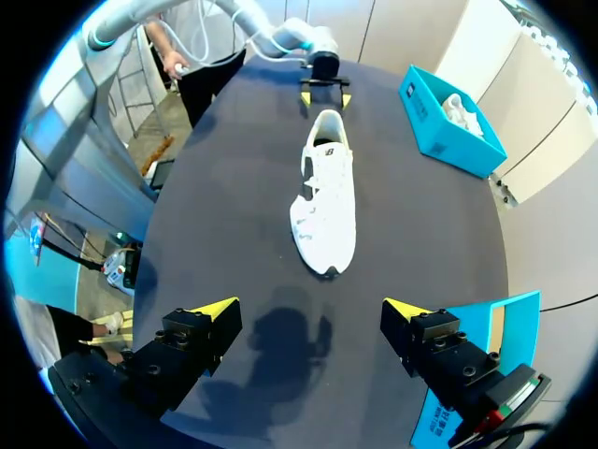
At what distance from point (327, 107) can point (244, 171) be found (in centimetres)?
31.5

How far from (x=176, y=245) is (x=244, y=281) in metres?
0.164

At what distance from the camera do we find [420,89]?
42.1cm

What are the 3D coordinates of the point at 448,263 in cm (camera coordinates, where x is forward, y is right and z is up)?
(36.1, 30.5, -7.4)

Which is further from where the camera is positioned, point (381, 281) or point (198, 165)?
point (198, 165)

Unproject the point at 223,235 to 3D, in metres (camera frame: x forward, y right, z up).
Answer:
(0.342, -0.164, -0.009)

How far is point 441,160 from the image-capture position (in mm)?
464

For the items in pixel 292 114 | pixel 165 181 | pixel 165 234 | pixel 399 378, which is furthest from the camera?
pixel 292 114

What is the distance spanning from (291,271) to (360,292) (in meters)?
0.125

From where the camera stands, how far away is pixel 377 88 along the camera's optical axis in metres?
0.571

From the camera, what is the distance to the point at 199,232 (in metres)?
0.339

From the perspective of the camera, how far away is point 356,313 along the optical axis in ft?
1.034

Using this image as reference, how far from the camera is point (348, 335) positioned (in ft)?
0.989

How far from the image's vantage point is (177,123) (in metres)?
1.444

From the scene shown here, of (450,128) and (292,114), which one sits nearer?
(450,128)

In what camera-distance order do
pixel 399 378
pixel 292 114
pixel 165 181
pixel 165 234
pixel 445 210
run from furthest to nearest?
pixel 292 114, pixel 445 210, pixel 165 181, pixel 165 234, pixel 399 378

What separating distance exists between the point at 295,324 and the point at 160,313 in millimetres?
270

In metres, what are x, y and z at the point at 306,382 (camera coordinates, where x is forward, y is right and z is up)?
(0.266, -0.008, -0.262)

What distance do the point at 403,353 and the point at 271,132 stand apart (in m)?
0.492

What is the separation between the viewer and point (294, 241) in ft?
1.148

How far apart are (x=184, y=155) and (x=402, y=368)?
682mm

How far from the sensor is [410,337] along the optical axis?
7.2 cm

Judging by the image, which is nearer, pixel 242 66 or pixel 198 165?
pixel 198 165
